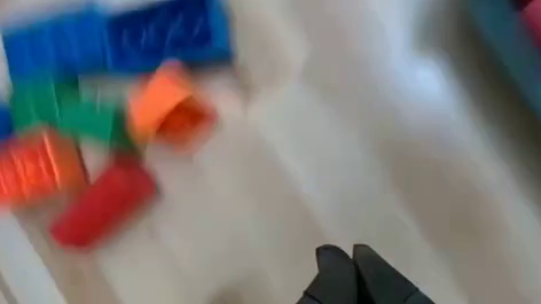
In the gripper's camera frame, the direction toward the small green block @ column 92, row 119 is up.
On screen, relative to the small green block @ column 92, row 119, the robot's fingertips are lower.
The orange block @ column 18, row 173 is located 8 in from the end effector's fingertips.
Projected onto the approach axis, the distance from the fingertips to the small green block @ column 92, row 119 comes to 4 in.
